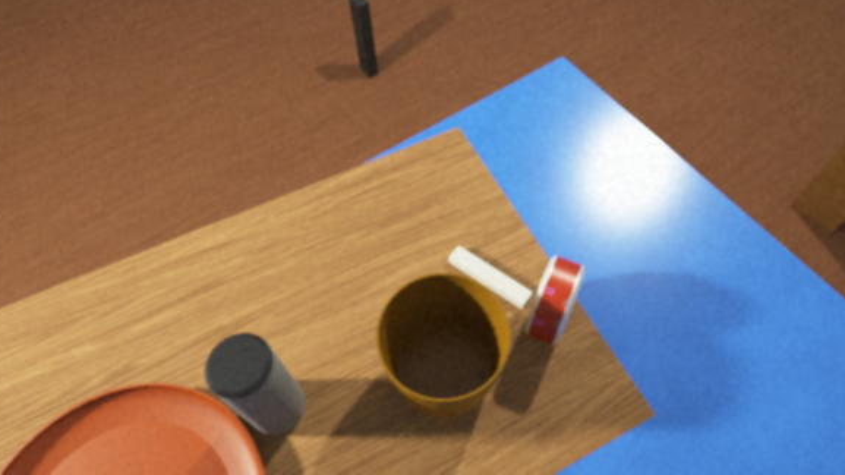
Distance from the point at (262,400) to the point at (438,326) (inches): 7.8
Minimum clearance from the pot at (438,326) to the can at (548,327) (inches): 1.2
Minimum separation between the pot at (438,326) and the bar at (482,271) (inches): 2.1
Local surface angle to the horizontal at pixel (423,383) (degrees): 0
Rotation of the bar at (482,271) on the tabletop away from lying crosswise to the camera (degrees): 37
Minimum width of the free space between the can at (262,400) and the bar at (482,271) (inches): 8.0
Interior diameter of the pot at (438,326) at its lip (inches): 4.4
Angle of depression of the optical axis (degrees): 60
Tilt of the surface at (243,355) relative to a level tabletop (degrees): 0
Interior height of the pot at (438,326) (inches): 3.7
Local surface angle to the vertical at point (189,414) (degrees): 75
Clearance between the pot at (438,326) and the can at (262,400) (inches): 3.2
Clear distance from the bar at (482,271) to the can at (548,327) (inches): 0.3
